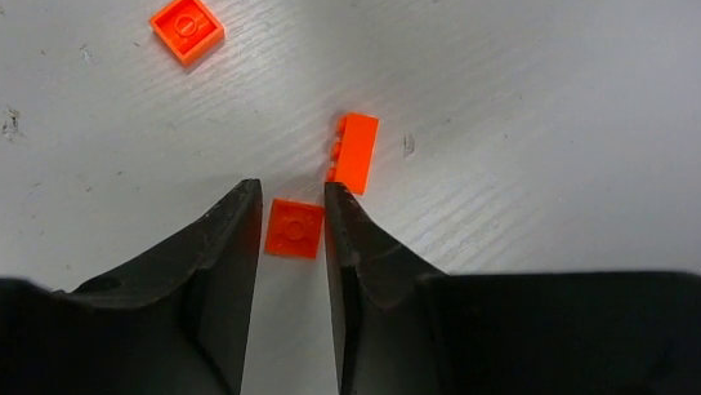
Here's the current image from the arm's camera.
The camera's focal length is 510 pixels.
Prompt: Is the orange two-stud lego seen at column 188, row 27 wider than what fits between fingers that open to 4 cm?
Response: no

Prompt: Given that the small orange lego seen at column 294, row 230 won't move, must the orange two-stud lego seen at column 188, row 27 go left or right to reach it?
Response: right

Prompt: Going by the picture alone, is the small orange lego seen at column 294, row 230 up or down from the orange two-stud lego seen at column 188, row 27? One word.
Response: down

